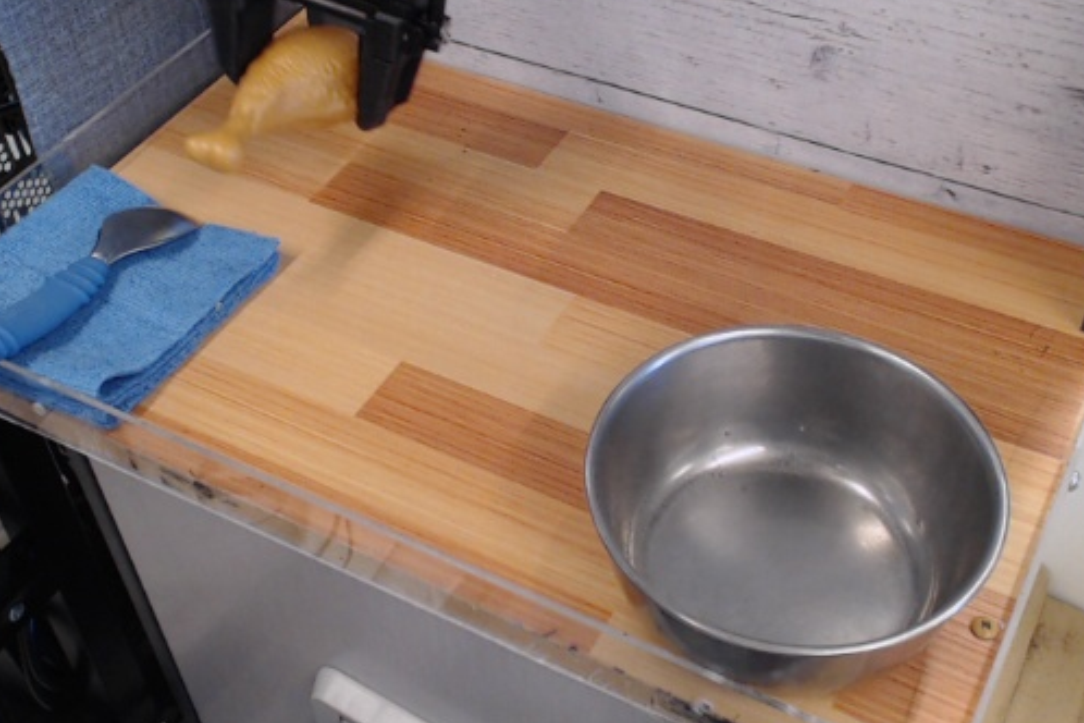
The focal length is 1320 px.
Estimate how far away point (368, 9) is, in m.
0.472
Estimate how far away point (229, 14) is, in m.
0.484
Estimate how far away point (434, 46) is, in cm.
47.1
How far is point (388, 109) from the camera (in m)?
0.488
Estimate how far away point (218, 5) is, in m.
0.483
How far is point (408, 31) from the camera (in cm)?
46.6
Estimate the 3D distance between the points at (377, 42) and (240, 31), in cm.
6.1
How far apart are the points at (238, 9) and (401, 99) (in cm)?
6.8
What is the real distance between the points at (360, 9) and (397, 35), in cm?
2.1
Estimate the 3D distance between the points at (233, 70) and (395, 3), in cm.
7.7
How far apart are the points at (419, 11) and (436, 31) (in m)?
0.010
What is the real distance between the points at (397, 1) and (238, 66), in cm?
7.6
